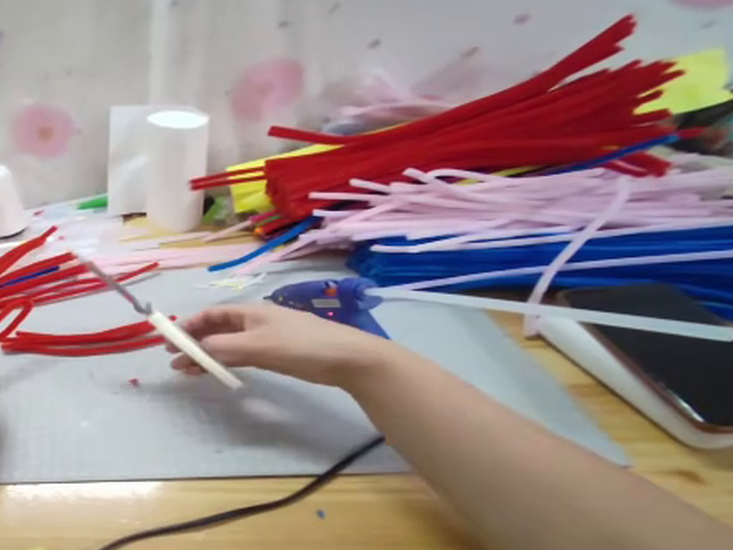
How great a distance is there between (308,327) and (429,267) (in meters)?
0.228

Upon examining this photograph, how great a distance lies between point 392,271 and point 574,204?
16.6 cm

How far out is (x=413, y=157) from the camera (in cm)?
61.6

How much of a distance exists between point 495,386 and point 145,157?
432mm

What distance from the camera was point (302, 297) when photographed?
472 millimetres

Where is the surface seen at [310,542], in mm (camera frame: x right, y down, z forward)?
(-18, 211, 330)

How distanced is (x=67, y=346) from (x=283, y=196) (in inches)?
11.29

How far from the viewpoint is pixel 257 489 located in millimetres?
350

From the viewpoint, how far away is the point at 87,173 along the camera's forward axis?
613 millimetres

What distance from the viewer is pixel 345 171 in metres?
0.588

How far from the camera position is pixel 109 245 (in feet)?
1.858

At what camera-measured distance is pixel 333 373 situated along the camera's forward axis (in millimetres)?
348

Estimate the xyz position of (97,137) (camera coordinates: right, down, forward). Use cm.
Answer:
(-26.9, -21.8, 58.7)

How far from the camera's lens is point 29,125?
0.542 metres

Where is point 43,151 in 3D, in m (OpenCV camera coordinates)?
(-0.332, -0.208, 0.571)

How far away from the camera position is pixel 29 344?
40.0cm
